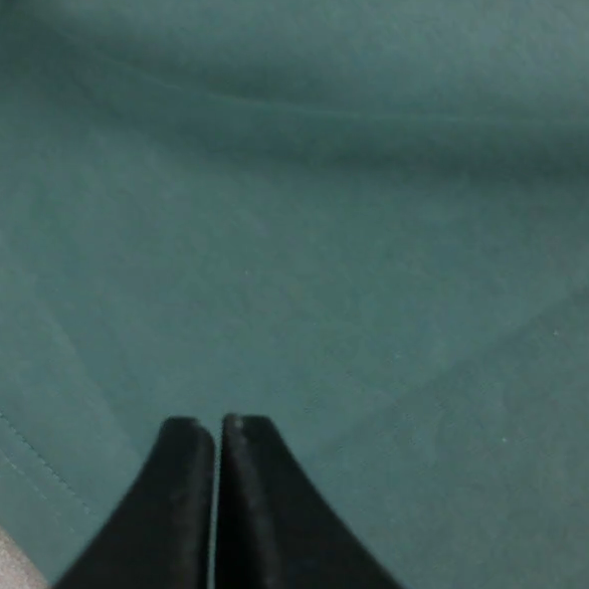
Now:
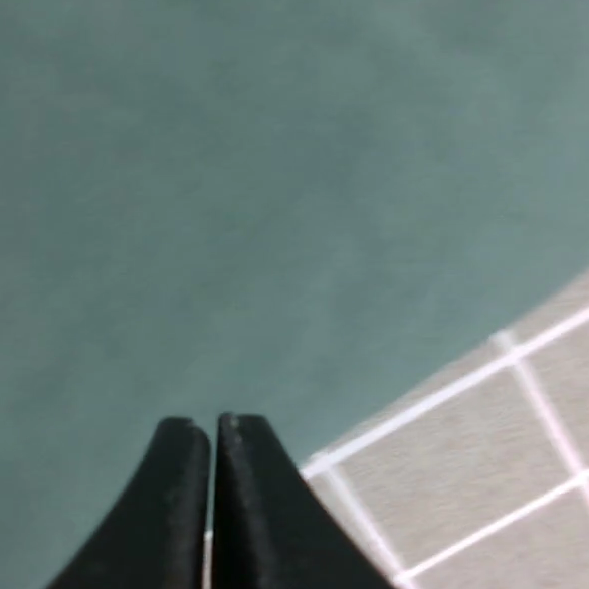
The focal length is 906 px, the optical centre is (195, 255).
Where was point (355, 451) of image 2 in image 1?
out of view
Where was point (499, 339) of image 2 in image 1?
out of view
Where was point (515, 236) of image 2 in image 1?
out of view
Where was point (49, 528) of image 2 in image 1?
out of view
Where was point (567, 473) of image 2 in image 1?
out of view
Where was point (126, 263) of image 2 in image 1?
out of view
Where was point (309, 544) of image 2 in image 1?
on the gripper
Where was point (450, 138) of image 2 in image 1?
out of view
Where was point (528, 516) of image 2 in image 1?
out of view
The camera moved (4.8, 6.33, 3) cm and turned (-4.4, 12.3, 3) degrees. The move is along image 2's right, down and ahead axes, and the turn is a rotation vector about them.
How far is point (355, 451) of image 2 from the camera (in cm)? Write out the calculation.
In image 1: out of view, so can't triangulate
Depth ≈ 20.0 cm
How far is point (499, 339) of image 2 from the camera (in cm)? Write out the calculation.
In image 1: out of view, so can't triangulate
Depth ≈ 19.3 cm
